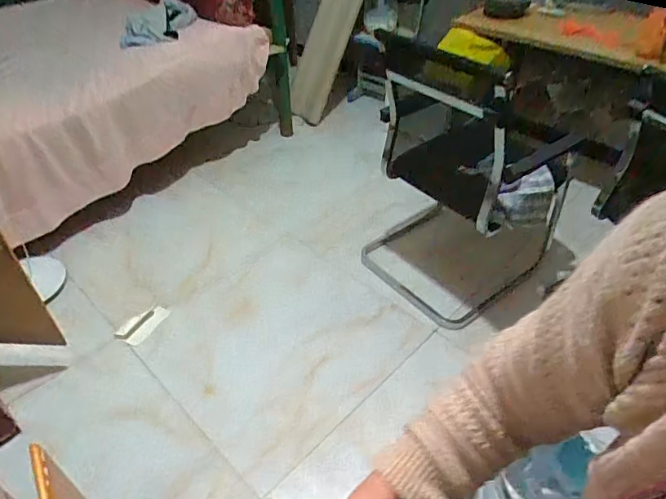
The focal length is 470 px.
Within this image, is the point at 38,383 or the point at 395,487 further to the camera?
the point at 38,383

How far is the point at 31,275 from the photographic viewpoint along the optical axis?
1.88 meters

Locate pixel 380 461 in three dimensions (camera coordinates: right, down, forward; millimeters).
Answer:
(133, 594, 1310)

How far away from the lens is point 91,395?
65.09 inches

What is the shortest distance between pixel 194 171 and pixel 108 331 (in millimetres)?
790

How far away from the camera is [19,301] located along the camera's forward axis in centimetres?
141.3

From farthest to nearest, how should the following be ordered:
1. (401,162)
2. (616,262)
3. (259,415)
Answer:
1. (401,162)
2. (259,415)
3. (616,262)

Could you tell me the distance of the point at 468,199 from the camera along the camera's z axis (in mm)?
1611

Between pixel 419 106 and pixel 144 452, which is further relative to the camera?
pixel 419 106

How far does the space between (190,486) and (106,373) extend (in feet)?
2.01

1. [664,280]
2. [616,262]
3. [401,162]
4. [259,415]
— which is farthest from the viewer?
[401,162]

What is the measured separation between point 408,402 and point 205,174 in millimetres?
1357

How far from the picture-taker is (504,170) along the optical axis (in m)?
1.40

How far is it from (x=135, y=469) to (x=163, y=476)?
3.05 inches

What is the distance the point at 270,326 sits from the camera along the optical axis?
174.0cm

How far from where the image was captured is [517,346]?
0.38 metres

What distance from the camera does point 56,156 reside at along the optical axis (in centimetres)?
179.6

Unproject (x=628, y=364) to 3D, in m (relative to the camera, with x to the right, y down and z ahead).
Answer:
(0.158, 0.062, 0.251)

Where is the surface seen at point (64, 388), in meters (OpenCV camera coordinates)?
(-0.921, 0.478, 1.610)

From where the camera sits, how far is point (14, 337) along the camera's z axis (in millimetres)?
1524

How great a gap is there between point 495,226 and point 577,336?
4.268 ft

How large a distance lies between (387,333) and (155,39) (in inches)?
68.54

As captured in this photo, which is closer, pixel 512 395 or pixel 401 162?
pixel 512 395
